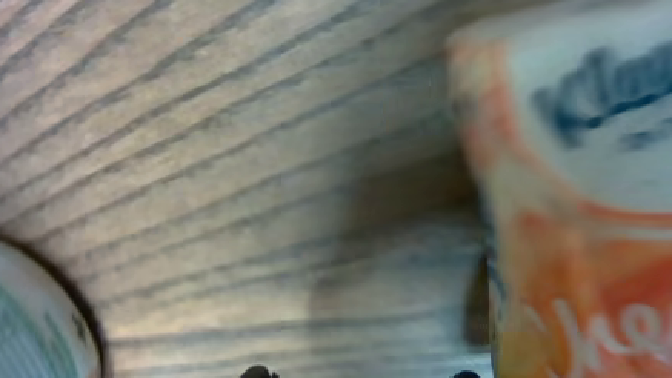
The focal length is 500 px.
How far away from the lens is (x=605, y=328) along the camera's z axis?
2.58 inches

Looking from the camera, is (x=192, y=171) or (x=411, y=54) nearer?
(x=411, y=54)

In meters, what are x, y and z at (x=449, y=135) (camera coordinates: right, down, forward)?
(0.021, -0.010, 0.091)

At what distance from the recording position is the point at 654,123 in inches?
2.21

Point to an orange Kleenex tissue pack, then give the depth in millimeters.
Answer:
[657, 246], 59 millimeters

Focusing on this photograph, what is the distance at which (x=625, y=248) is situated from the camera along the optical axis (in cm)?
6.1

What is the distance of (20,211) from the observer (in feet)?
0.452

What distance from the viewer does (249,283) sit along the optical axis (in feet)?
0.387

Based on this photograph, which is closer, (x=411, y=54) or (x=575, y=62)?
(x=575, y=62)

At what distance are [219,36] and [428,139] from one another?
1.82 inches

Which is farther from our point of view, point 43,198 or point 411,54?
point 43,198

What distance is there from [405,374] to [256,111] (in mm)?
66

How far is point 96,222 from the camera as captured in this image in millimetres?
129

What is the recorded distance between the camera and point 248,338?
4.85 inches

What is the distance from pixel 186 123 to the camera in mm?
111

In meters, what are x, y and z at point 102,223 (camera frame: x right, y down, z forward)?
(-0.058, 0.009, 0.129)

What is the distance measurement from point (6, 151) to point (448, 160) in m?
0.111
